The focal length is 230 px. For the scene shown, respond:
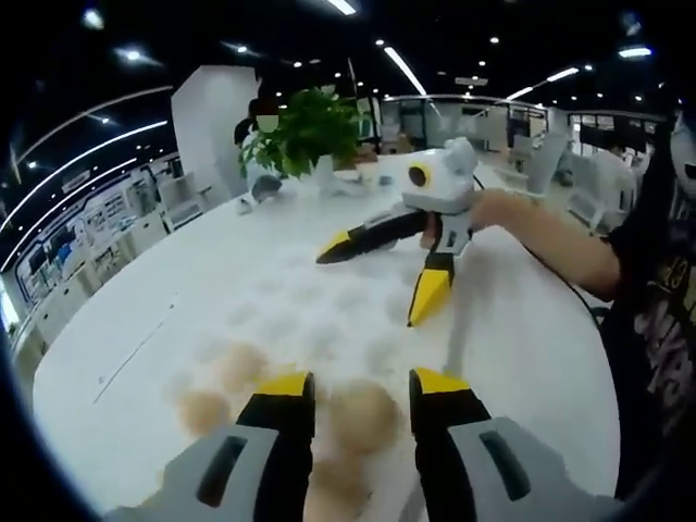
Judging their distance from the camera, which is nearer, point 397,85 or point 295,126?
point 295,126

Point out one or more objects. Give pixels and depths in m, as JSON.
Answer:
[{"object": "white table", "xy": [163, 315], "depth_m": 0.269}, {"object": "leafy green potted plant", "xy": [305, 131], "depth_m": 0.503}]

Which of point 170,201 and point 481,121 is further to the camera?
point 481,121

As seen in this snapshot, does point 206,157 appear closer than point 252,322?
No

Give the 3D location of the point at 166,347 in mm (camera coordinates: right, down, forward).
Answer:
(-249, 108, 211)

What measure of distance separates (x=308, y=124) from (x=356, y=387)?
59.9 centimetres

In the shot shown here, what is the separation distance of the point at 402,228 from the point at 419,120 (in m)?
6.069

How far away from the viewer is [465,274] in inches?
10.48

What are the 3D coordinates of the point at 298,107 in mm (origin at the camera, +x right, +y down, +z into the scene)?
(-158, -428, 502)

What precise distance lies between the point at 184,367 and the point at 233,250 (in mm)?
323

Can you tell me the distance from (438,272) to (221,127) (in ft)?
10.874

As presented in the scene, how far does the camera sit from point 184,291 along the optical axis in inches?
12.69

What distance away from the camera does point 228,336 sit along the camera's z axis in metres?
0.191

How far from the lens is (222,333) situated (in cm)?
19.5

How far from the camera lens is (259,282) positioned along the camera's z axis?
267mm

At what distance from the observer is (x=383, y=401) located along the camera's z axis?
11.9cm

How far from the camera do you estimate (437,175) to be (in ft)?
0.663

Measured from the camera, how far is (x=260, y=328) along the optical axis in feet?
0.644
